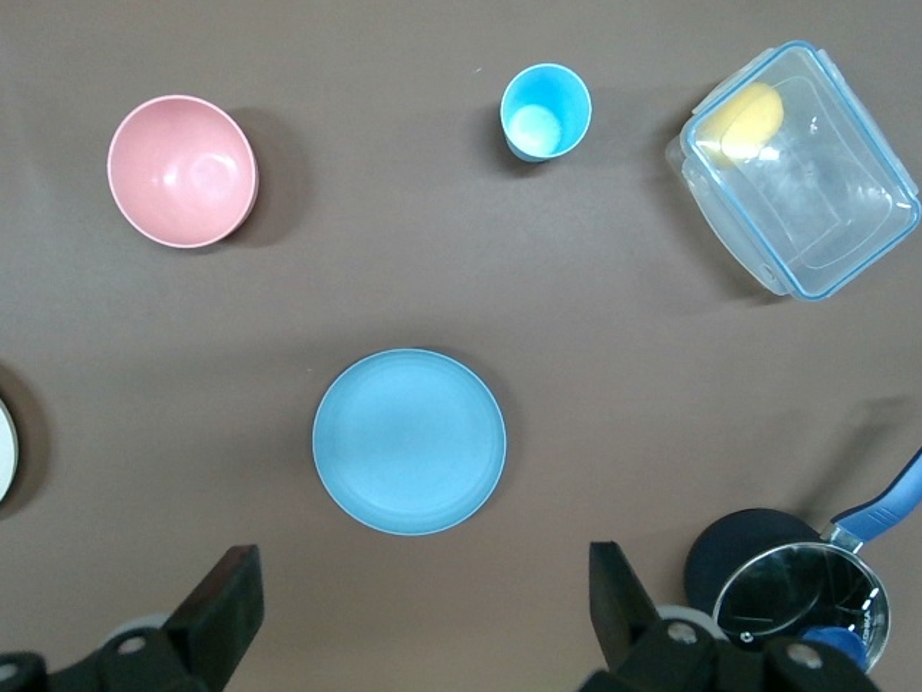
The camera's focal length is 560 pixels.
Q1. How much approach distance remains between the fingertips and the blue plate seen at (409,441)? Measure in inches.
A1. 17 inches

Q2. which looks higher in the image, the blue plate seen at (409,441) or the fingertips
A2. the blue plate seen at (409,441)

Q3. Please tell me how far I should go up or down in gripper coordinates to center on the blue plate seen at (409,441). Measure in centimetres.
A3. down 9 centimetres

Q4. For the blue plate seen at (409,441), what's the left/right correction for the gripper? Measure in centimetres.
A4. left 4 centimetres

